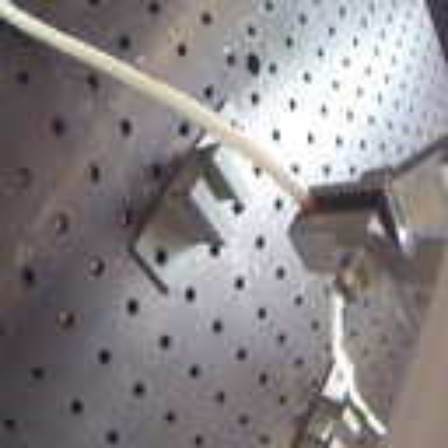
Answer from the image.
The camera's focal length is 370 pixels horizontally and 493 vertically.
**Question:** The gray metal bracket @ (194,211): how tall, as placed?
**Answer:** 3.0 cm.

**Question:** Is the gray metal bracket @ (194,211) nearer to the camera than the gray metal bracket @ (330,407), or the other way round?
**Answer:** The gray metal bracket @ (194,211).

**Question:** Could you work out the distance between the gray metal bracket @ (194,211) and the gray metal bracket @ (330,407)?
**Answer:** 16.5 cm.

